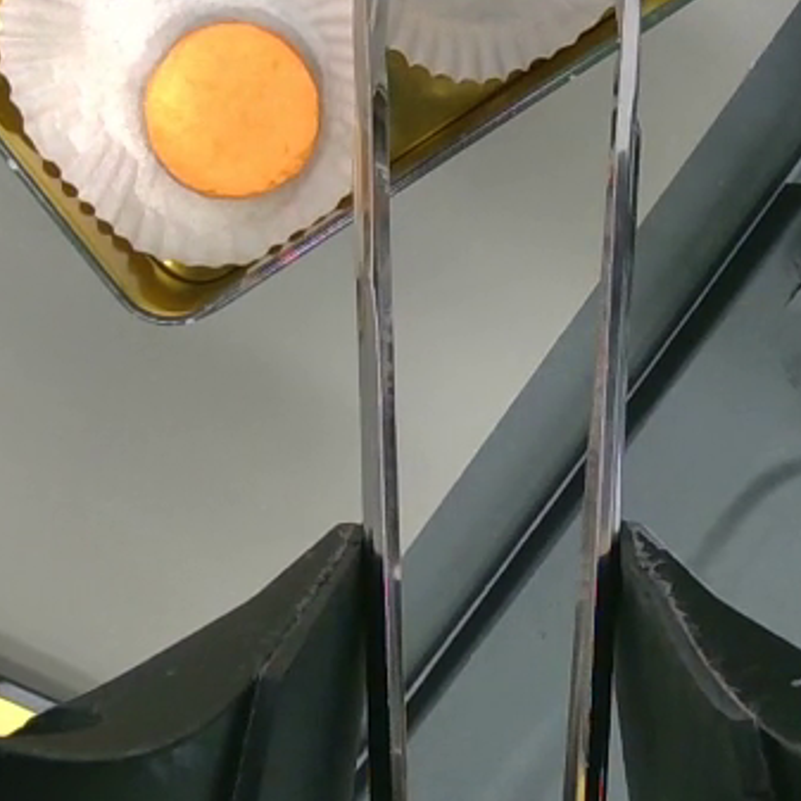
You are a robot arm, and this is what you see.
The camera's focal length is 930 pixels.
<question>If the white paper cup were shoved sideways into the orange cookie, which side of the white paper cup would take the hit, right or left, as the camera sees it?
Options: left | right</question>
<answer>left</answer>
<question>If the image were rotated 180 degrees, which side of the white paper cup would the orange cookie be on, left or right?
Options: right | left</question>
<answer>right</answer>
